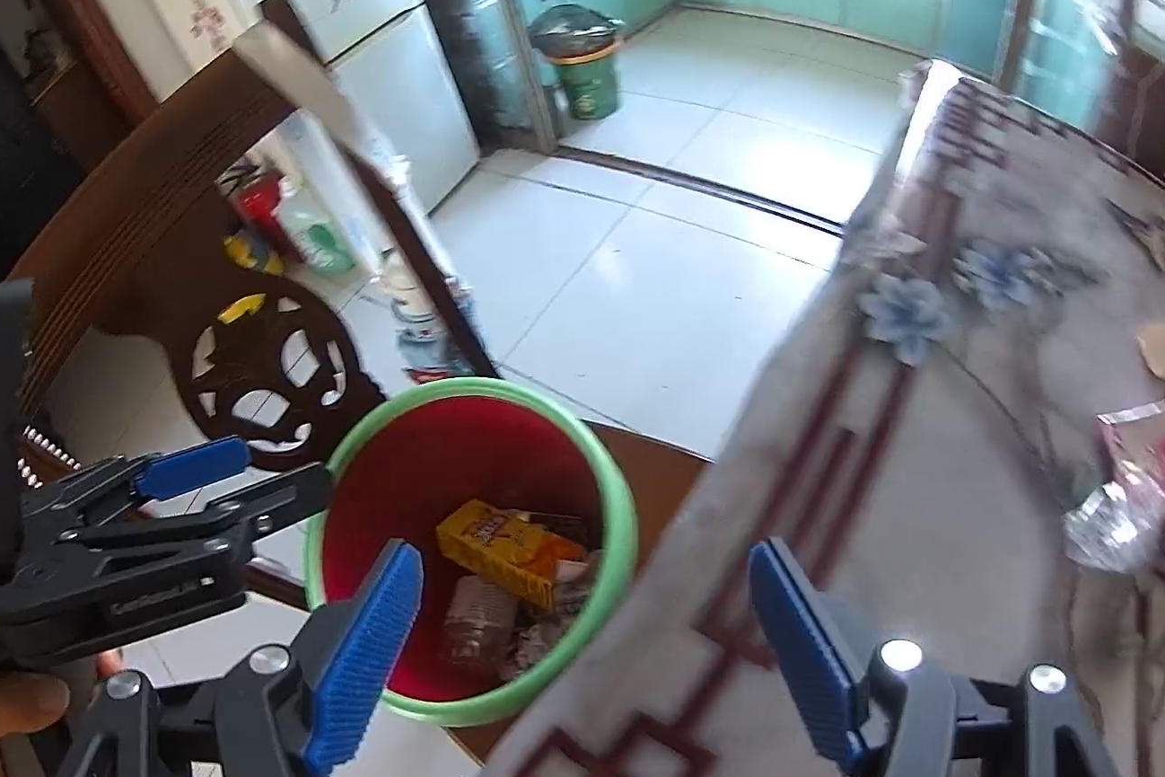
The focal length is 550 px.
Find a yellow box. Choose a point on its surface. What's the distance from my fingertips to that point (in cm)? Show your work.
Where the fingertips would meet: at (592, 555), depth ≈ 12.9 cm
Yellow box: at (518, 554), depth ≈ 46.8 cm
Ahead = object depth − fingertip depth = 46.8 − 12.9 = 33.9 cm
Right of the fingertips ≈ -6.2 cm
Down from the fingertips ≈ 9.6 cm
Total distance = √(ahead² + right² + down²) = √(33.9² + (-6.2)² + 9.6²) = 35.8 cm
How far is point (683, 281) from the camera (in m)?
1.29
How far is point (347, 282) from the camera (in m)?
1.55
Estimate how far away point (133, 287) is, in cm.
30.5
